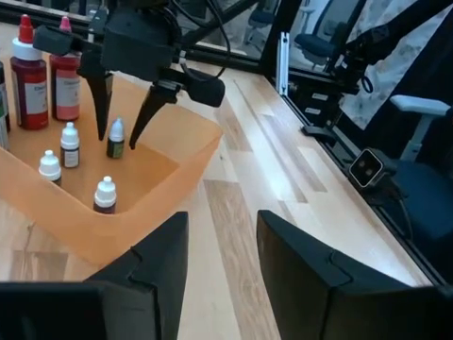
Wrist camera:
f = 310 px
Left or right: which way must the jaws travel to line up with the small bottle seen at [70, 140]?
Answer: left
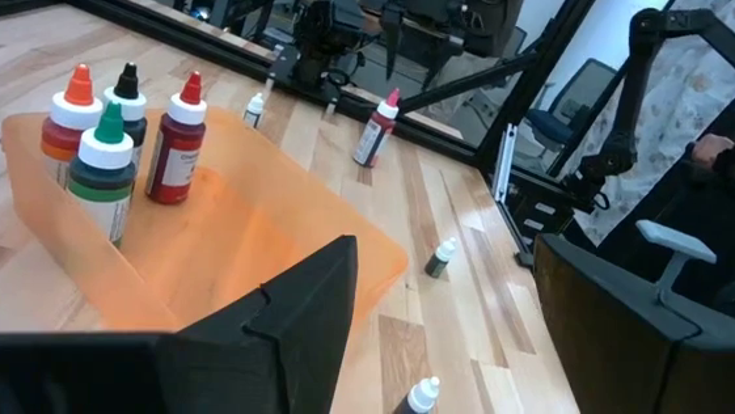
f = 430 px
Left or right: which way must the jaws travel to line up with the cap seen at [106, 150]?
Answer: left
